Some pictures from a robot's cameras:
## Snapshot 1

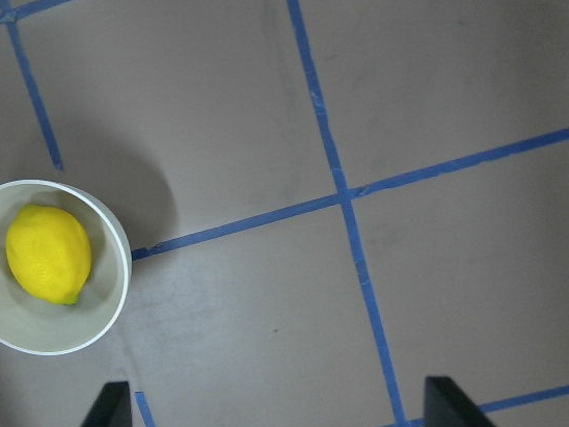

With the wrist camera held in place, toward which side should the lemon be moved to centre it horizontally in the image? right
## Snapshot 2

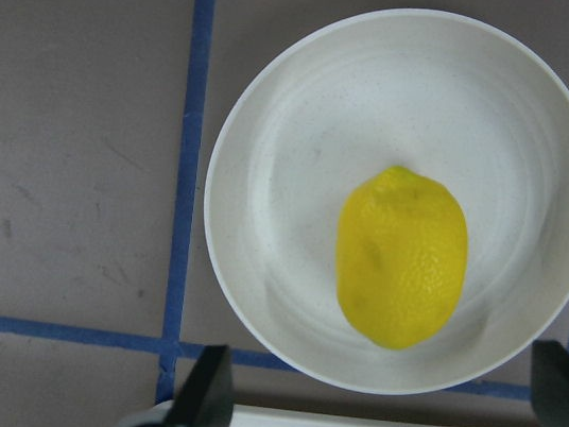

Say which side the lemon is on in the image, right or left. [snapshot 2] right
